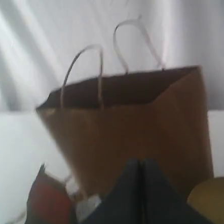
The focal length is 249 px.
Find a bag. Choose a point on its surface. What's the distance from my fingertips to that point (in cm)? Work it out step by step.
Where the fingertips would meet: at (134, 176), depth ≈ 12.0 cm
Bag: at (131, 132), depth ≈ 34.7 cm
Ahead = object depth - fingertip depth = 34.7 - 12.0 = 22.7 cm
Right of the fingertips ≈ -0.6 cm
Down from the fingertips ≈ -0.1 cm
Distance = √(ahead² + right² + down²) = √(22.7² + (-0.6)² + (-0.1)²) = 22.7 cm
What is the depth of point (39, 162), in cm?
69.5
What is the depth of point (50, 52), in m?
1.021
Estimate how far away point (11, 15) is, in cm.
101.2
